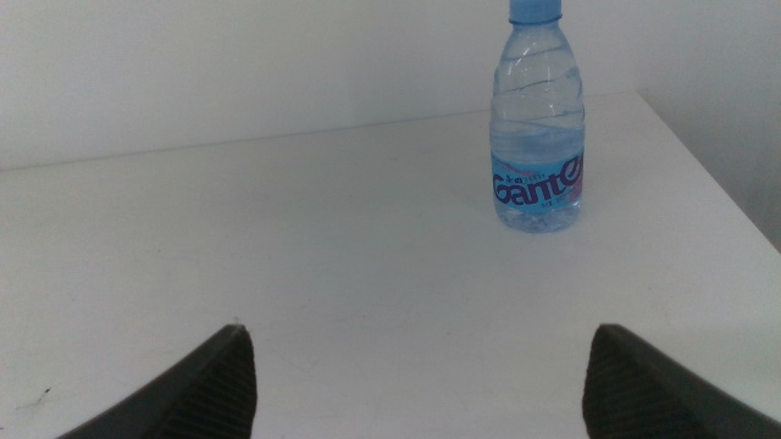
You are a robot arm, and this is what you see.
(1) How far away does the bottle sit from the point where this was shot (inches)?
Solution: 14.4 inches.
(2) What's the left-right separation from the fingertips to the bottle (inches)?
Solution: 3.6 inches right.
